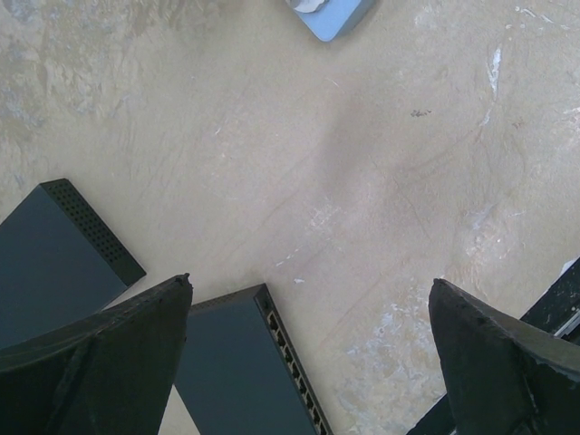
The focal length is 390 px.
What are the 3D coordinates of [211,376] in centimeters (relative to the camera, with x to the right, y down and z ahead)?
(-6.1, 12.6, 31.3)

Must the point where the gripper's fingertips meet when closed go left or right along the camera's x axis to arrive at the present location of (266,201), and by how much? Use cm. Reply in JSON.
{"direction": "left", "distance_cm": 2.4}

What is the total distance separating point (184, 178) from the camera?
300 mm

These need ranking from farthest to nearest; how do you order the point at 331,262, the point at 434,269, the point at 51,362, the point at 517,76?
the point at 331,262 > the point at 434,269 > the point at 517,76 > the point at 51,362

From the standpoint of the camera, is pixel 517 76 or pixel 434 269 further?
pixel 434 269

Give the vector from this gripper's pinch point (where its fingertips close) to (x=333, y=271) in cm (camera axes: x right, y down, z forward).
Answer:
(2.4, 1.4, 13.8)

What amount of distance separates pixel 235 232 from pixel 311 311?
0.084 metres

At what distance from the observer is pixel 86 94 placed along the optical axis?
30.5 centimetres

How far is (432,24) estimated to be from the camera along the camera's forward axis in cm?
22.6

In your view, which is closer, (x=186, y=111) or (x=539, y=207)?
(x=539, y=207)

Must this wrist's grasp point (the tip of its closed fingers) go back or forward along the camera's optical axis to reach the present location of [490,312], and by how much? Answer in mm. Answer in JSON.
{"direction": "back", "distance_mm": 47}

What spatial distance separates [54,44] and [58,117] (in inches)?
2.03

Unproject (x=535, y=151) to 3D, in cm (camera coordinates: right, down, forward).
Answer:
(15.3, -4.1, 22.7)

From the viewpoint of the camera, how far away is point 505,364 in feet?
0.265

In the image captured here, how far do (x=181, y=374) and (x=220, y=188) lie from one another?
154 mm

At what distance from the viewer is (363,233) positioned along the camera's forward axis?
0.272 meters

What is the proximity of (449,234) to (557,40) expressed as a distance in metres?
0.131

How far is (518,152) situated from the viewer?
23.0cm

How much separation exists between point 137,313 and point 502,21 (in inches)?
9.50

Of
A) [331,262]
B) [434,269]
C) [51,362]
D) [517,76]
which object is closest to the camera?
[51,362]

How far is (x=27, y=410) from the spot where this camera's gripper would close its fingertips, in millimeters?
94

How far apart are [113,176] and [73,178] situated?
3.7 cm

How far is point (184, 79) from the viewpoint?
280mm

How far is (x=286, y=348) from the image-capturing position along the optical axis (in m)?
0.304

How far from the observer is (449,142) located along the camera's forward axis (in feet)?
0.790

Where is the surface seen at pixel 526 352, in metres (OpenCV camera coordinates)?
(0.048, 0.028, 0.074)

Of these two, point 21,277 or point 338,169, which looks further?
point 21,277
